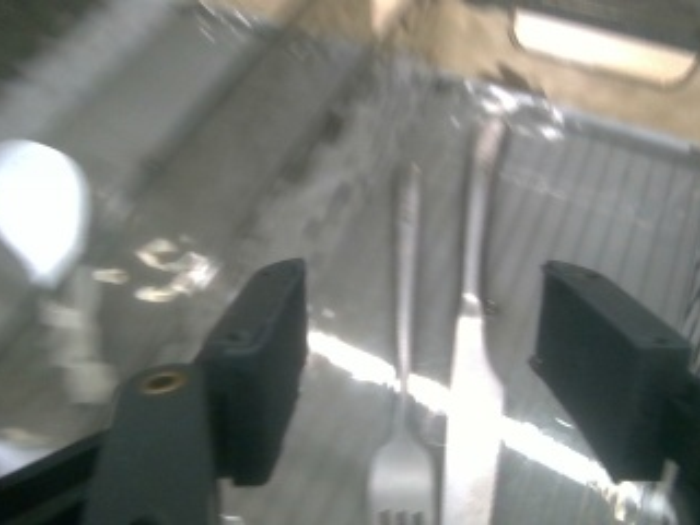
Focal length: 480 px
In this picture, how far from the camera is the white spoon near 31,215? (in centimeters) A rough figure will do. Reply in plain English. The white spoon near 31,215 has a depth from the camera of 23 cm.
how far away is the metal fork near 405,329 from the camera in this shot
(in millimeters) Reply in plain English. The metal fork near 405,329 sits 203 mm from the camera.
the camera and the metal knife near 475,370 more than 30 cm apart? No
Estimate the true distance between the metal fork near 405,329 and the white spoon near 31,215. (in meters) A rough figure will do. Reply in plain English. The metal fork near 405,329 and the white spoon near 31,215 are 0.18 m apart.
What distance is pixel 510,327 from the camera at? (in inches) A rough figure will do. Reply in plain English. Pixel 510,327 appears at a camera distance of 8 in.
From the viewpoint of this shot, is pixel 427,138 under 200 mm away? No
